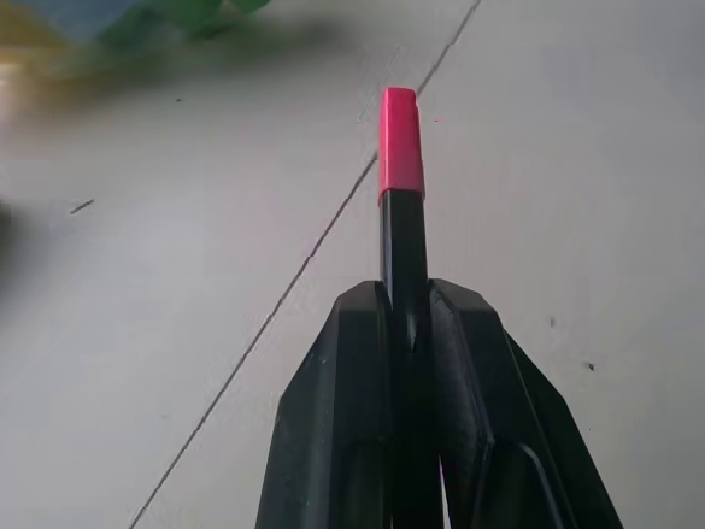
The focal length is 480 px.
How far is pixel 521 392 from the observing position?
6.3 cm

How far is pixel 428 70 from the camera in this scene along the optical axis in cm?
24.5

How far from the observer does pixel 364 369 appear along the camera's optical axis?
0.211 ft

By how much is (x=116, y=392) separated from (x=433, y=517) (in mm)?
139

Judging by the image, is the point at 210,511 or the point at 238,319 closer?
the point at 210,511

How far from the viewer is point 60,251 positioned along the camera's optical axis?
20.9 cm

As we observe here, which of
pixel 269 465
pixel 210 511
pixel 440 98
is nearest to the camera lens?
pixel 269 465

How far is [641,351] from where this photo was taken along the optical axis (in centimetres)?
15.1

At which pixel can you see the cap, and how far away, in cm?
[401, 143], 11.2 cm

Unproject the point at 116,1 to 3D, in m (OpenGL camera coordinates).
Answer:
(-0.104, 0.116, -0.206)

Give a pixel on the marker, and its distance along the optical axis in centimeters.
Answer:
(404, 257), 9.5 centimeters

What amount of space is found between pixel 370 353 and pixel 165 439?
0.121m

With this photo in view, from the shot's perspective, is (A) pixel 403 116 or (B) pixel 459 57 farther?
(B) pixel 459 57

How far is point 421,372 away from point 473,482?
0.021 metres

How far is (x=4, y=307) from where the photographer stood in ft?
0.644

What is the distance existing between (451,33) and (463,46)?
14 mm

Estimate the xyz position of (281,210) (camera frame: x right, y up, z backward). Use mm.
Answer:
(-31, 24, -206)

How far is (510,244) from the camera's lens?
0.594ft

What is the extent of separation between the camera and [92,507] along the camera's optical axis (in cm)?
14.9
